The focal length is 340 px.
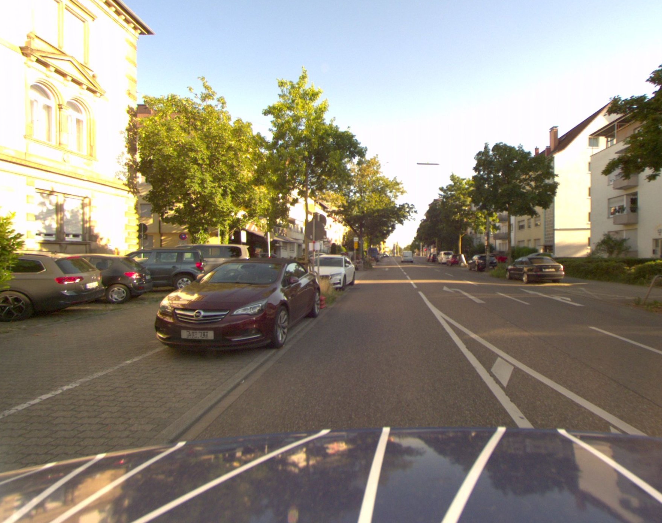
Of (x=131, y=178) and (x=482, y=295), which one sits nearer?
(x=482, y=295)

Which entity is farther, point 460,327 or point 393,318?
point 393,318

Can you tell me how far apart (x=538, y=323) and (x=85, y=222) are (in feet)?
58.6

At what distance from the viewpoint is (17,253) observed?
7.27 meters

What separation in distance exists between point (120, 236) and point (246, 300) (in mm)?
15232

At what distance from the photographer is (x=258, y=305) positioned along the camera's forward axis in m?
5.49

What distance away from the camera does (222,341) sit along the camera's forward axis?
4.99 meters

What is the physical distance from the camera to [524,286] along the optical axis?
51.1ft

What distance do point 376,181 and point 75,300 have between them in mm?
30144

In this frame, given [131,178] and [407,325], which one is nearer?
[407,325]

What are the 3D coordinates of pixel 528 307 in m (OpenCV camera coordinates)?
(6.08, 1.40, 9.52)

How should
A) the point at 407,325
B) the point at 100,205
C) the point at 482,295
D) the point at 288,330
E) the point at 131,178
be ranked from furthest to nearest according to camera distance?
1. the point at 131,178
2. the point at 100,205
3. the point at 482,295
4. the point at 407,325
5. the point at 288,330

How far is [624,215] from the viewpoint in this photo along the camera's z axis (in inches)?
877

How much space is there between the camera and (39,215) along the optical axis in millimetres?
14745

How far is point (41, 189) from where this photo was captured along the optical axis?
1459 centimetres

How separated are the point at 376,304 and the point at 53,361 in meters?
7.50

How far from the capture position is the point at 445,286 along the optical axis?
1495cm

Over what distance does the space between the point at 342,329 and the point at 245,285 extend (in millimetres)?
2250

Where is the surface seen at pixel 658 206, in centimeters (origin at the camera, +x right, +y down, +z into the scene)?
(2272, -381, 2006)

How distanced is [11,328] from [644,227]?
32.4 meters

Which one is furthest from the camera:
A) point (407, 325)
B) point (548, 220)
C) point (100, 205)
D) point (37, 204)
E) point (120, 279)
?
point (548, 220)

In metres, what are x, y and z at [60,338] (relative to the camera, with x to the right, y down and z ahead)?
(-5.01, 1.46, 7.50)

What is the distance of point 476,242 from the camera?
66.9 metres
